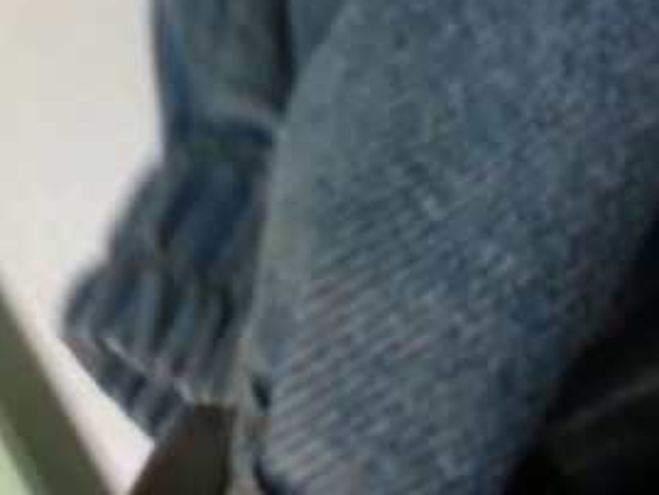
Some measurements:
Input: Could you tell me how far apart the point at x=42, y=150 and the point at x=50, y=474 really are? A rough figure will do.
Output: Around 0.06 metres, point to point.
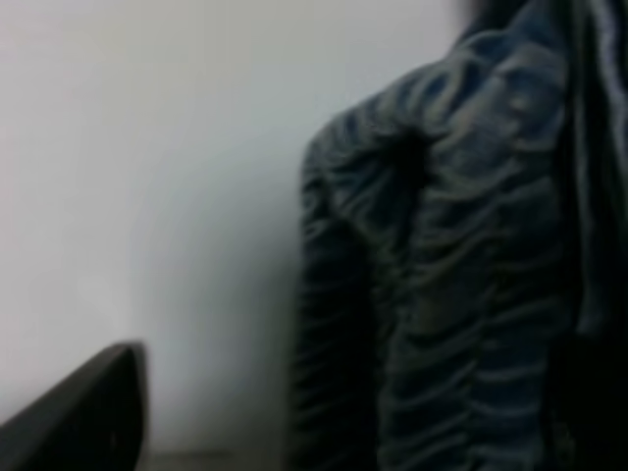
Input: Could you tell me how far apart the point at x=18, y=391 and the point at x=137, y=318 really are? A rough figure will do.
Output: Around 0.02 metres, point to point.
